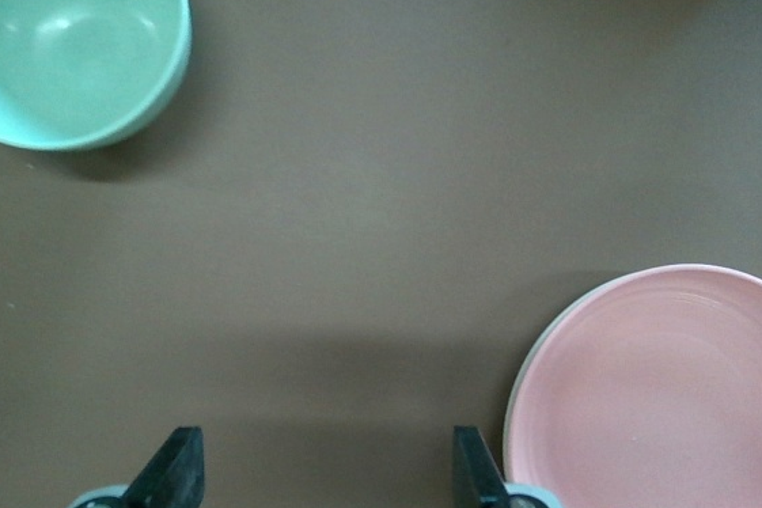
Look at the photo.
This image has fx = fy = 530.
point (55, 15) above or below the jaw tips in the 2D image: above
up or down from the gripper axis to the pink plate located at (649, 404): down
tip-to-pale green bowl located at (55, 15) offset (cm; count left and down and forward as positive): (+16.2, -18.0, +14.6)
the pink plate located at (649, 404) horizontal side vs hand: right
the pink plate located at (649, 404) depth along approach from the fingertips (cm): 14.2
